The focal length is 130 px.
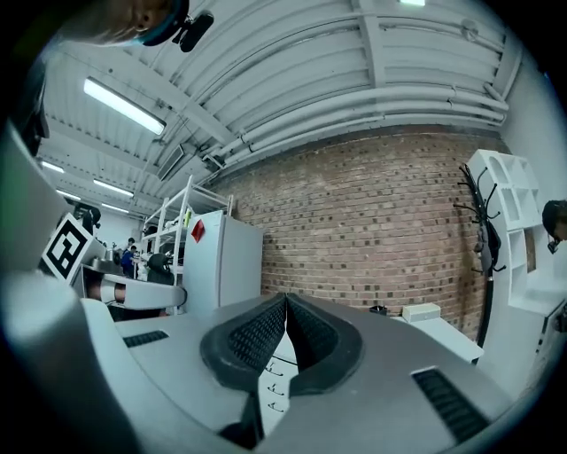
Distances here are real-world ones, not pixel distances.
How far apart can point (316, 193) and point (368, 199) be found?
48.4cm

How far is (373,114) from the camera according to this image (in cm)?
97.9

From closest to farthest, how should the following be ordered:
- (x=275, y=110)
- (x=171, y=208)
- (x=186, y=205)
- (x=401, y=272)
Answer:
1. (x=401, y=272)
2. (x=186, y=205)
3. (x=275, y=110)
4. (x=171, y=208)

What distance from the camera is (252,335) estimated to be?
6.7 cm

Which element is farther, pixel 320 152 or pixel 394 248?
pixel 320 152

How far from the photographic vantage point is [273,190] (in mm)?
1521

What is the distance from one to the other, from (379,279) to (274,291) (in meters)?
0.943

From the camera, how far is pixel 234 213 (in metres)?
1.740

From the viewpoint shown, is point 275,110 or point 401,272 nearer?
point 401,272

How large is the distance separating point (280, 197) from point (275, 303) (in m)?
1.414

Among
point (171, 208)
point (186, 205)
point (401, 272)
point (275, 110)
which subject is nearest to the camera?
point (401, 272)

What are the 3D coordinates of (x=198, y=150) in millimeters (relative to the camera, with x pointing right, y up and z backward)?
(-1416, 1269, -1781)

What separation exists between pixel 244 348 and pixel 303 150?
173.5cm

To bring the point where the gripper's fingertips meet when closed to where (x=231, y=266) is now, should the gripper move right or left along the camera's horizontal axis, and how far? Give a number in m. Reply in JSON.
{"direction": "left", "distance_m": 0.399}

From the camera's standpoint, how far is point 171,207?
158.6 centimetres

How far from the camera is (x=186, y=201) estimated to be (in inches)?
45.58

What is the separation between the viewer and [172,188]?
2391mm

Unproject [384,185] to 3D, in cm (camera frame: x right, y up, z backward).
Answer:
(86.0, 37.0, -98.9)

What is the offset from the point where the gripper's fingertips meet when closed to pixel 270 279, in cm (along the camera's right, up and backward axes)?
(-14.4, -46.6, -118.1)

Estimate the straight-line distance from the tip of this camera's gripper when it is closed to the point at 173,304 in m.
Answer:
0.131

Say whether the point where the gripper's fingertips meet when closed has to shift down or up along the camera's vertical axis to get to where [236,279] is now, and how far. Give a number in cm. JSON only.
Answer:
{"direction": "down", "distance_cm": 35.0}

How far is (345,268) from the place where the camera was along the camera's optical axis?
1013mm

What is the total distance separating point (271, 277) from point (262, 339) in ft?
4.233

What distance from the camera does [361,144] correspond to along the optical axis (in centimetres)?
115.0

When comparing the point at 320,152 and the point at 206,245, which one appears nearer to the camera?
the point at 206,245

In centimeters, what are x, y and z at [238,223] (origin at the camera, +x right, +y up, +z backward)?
(-38.0, 3.3, -104.9)

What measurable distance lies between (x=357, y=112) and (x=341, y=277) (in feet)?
5.068
